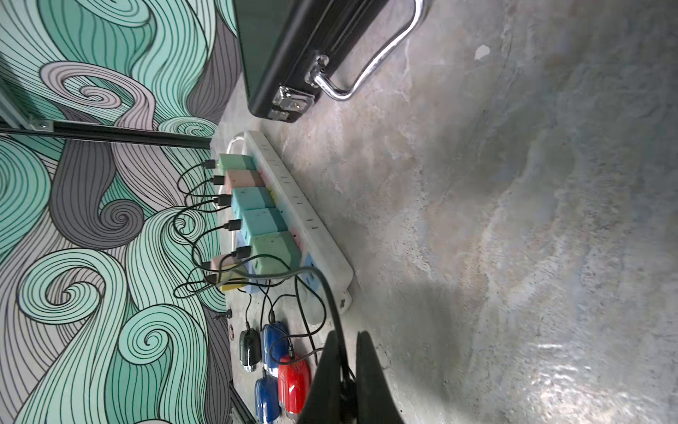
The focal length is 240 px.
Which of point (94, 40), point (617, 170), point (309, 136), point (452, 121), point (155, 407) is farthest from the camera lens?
point (155, 407)

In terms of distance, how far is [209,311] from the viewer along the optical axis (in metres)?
0.731

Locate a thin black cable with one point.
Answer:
(329, 293)

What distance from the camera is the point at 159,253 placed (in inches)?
26.69

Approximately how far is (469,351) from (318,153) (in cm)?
22.7

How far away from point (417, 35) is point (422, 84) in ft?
0.116

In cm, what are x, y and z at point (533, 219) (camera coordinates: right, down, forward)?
(10.3, 0.5, 13.0)

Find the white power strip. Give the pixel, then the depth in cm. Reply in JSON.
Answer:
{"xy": [305, 220], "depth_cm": 27.5}

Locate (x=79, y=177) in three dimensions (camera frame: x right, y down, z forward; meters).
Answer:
(-0.675, -0.075, 0.603)

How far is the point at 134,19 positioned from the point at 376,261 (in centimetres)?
55.1

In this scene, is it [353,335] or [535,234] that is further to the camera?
[353,335]

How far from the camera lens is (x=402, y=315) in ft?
0.650

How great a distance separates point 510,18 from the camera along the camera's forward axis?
0.440 ft

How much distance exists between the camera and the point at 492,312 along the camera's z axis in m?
0.147

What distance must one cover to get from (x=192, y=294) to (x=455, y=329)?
0.782 meters

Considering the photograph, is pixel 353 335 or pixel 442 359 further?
pixel 353 335

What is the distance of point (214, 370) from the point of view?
71.6 centimetres

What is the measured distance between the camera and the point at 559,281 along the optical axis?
123mm

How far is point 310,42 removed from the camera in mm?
208
